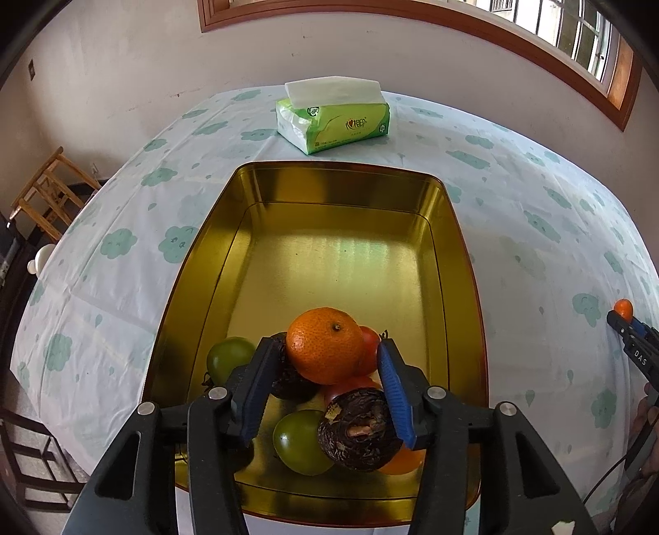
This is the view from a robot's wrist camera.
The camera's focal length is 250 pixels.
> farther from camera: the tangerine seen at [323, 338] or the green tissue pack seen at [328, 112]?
the green tissue pack
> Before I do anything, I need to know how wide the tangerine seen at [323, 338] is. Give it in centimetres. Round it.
4 centimetres
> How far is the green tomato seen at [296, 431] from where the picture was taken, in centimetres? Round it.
11 centimetres
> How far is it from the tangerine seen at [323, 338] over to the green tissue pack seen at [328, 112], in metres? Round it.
0.27 metres
